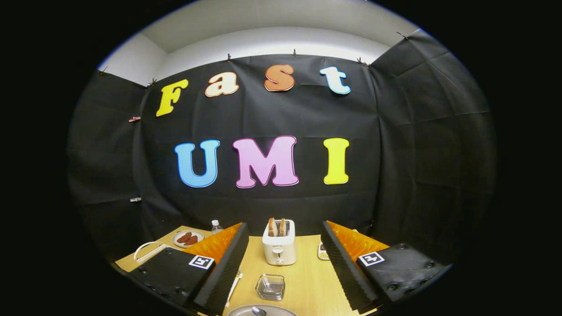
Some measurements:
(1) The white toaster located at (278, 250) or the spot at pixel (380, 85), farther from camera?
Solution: spot at pixel (380, 85)
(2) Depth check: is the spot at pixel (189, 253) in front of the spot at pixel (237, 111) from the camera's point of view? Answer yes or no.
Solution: Yes.
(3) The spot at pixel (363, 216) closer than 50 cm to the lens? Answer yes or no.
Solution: No.
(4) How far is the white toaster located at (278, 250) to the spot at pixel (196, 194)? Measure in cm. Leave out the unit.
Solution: 61.8
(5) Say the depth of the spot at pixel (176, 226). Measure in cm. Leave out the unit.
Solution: 75.8
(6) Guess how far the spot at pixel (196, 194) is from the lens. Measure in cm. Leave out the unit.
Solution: 77.4
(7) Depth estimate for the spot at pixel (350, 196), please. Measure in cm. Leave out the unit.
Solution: 83.4
